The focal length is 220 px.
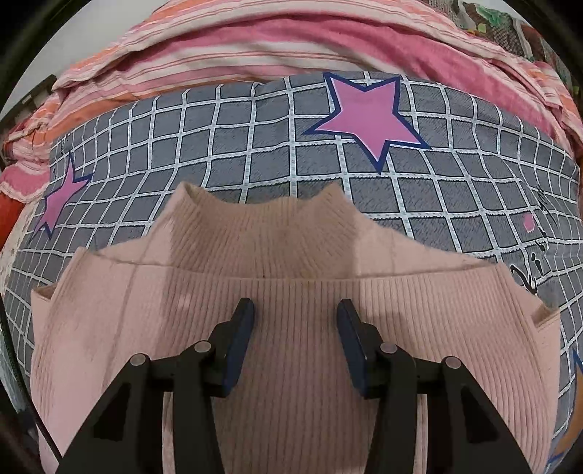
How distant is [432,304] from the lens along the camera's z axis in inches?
4.25

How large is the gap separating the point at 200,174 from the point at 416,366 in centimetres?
22.0

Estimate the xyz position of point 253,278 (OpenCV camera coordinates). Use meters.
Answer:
(-0.024, 0.017, 0.125)

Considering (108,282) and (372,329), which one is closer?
(372,329)

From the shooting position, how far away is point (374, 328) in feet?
0.29

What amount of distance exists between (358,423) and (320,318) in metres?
0.06

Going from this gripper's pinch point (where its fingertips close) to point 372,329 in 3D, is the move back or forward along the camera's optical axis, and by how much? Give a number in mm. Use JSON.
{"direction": "back", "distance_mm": 42}

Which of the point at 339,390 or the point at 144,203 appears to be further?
the point at 144,203

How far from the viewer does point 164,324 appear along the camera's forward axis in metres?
0.10

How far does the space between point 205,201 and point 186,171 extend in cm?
8.3

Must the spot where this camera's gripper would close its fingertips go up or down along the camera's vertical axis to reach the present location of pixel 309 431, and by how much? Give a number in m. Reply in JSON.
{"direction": "down", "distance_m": 0.044}

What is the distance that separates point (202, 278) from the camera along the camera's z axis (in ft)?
0.40

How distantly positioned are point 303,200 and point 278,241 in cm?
3.7

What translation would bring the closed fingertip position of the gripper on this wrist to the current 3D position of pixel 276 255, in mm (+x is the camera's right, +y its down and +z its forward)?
(-13, -33, 6)

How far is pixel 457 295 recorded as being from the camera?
10.8 centimetres

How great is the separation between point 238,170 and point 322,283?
0.428ft

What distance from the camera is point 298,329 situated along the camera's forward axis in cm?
10.7

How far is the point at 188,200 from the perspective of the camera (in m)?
0.14

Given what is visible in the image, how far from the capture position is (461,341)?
0.304ft

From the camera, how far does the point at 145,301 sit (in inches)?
4.29

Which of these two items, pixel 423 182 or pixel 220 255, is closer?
pixel 220 255

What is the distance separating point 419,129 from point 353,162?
3.57 inches

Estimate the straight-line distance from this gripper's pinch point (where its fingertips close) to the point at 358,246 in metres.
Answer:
0.05

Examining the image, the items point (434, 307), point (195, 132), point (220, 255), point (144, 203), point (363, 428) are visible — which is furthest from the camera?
point (195, 132)

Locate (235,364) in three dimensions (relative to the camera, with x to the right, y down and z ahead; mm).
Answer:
(-23, 45, 77)

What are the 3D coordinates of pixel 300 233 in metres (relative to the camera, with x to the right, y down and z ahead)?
(0.003, -0.009, 0.140)

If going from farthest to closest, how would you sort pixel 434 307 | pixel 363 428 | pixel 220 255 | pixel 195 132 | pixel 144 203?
1. pixel 195 132
2. pixel 144 203
3. pixel 220 255
4. pixel 434 307
5. pixel 363 428
